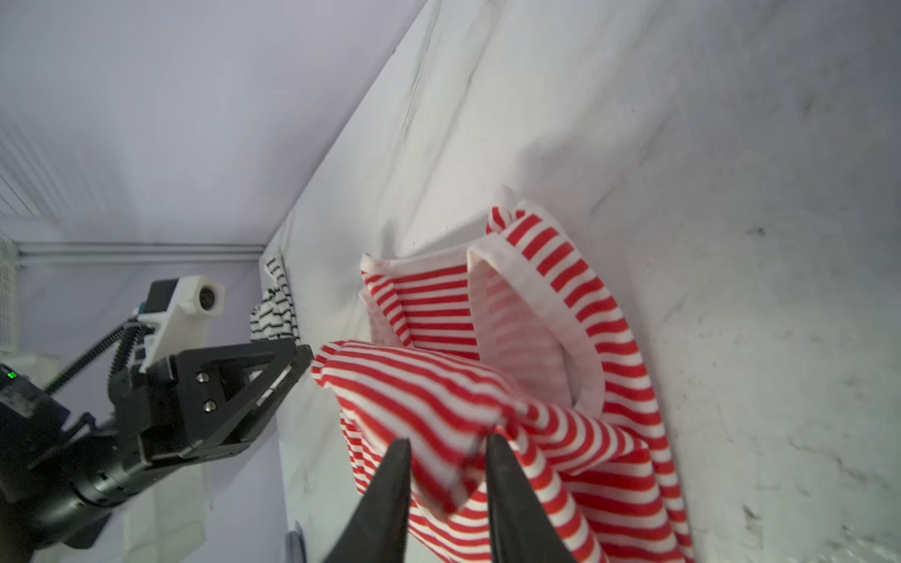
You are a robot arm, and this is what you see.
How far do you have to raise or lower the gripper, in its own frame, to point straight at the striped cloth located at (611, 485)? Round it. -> down by 0.05 m
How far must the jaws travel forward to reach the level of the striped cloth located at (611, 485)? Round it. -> 0.02 m
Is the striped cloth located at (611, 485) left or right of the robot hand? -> right
